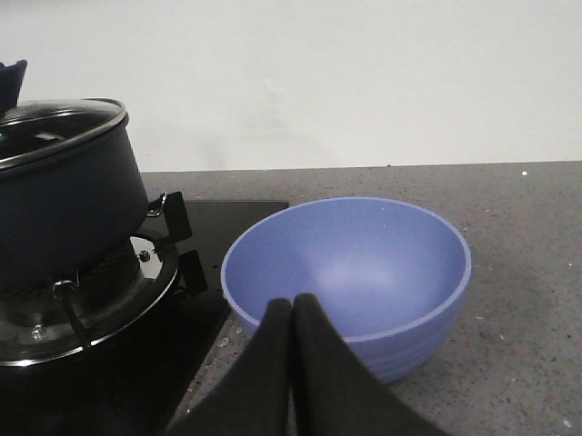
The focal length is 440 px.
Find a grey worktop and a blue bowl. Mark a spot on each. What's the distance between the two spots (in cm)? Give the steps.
Grey worktop: pixel (528, 236), depth ≈ 39.5 cm
Blue bowl: pixel (350, 272), depth ≈ 34.6 cm
Gap in the image plane ≈ 16.4 cm
Depth gap = 39.5 − 34.6 = 4.9 cm
Straight-line distance = √(gap in the image plane² + depth gap²) = √(16.4² + 4.9²) = 17.1 cm
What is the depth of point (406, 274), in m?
0.327
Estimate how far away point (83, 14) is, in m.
0.576
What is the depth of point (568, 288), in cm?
32.9
